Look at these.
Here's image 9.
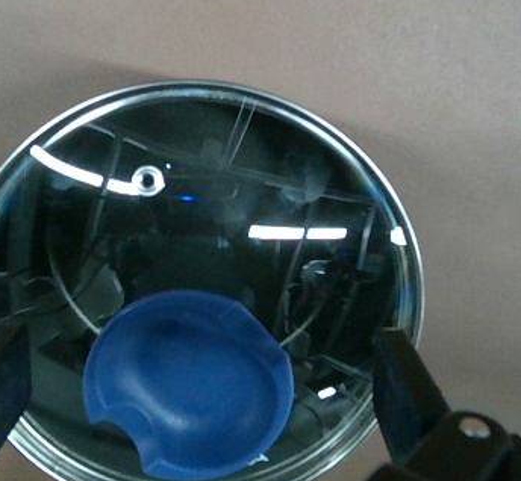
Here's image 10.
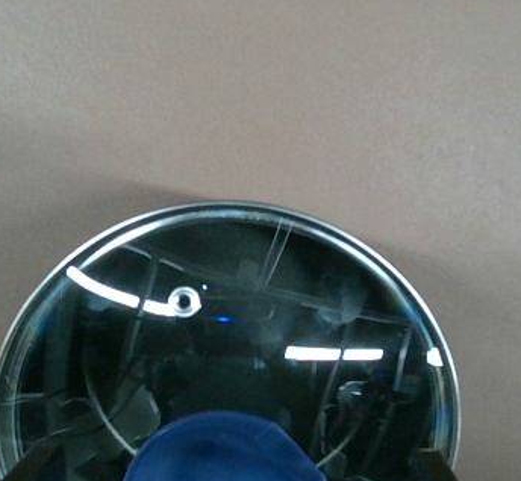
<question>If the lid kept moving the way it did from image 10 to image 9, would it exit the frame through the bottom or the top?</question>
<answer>the top</answer>
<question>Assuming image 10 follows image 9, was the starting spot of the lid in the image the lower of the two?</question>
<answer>no</answer>
